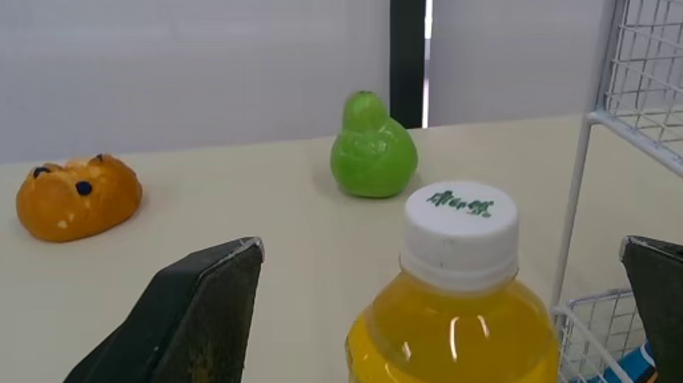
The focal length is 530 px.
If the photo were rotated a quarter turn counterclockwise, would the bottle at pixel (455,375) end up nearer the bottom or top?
top
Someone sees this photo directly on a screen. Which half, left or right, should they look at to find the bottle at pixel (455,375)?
right
